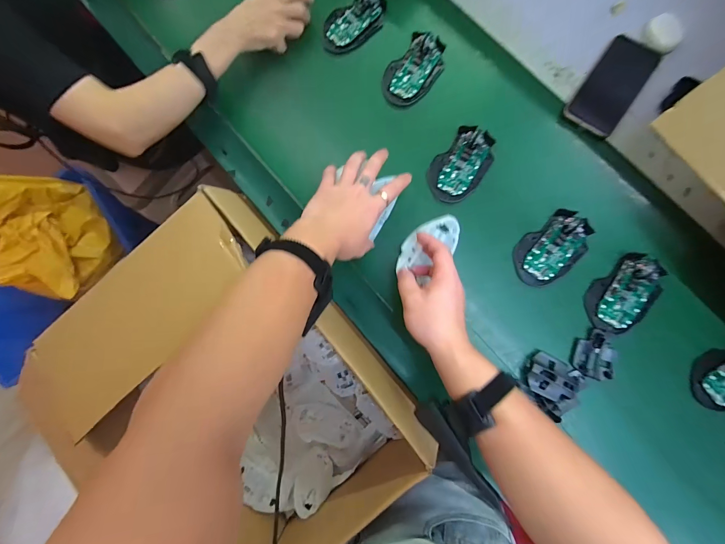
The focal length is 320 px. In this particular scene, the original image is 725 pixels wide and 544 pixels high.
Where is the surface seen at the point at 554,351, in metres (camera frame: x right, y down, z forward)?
(0.266, 0.110, 0.446)

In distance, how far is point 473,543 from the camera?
40.9 cm

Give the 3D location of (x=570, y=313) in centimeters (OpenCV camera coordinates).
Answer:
(29.2, 5.8, 45.3)

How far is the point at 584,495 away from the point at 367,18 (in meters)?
0.662

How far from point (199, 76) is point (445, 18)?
1.277 ft

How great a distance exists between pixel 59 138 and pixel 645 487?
1.229 m

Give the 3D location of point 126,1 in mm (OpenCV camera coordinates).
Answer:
(-422, -485, 578)

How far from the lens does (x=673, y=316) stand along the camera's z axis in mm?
429

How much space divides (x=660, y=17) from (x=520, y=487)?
25.71 inches

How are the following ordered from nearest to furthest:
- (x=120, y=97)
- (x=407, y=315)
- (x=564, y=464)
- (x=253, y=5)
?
(x=564, y=464) < (x=407, y=315) < (x=120, y=97) < (x=253, y=5)

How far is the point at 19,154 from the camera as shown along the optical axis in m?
1.358

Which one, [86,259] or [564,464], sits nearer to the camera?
[564,464]

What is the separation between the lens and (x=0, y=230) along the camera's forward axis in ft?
2.802

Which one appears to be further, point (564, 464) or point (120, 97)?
point (120, 97)

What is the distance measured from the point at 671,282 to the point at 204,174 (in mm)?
1004

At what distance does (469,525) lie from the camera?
0.430 metres

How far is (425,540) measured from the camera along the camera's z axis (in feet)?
1.325

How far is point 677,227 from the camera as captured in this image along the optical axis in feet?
1.501

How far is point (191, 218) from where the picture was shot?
0.445m

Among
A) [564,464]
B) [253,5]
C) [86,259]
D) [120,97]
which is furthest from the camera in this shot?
[86,259]

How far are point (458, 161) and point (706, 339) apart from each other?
0.405 meters

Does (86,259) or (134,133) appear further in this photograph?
(86,259)

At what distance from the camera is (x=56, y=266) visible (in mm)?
850
